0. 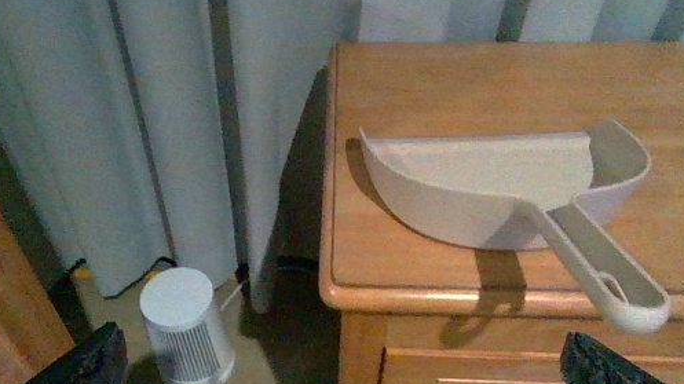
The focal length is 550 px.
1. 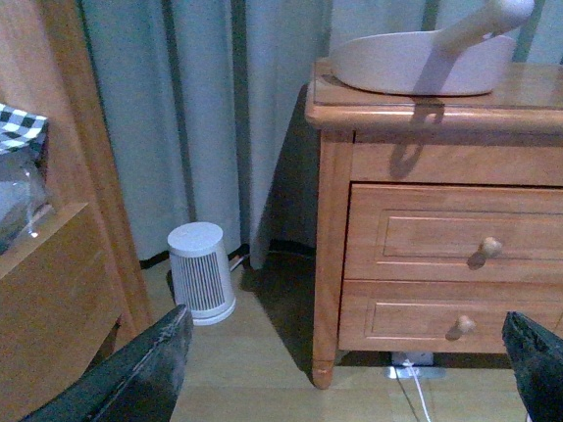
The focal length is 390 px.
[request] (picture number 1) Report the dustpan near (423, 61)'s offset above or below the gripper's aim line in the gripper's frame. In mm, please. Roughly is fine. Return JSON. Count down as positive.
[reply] {"down_mm": -27}
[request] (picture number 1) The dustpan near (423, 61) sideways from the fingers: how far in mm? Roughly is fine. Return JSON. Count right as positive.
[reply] {"right_mm": 112}
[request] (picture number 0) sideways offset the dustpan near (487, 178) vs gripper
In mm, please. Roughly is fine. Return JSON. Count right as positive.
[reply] {"right_mm": 162}
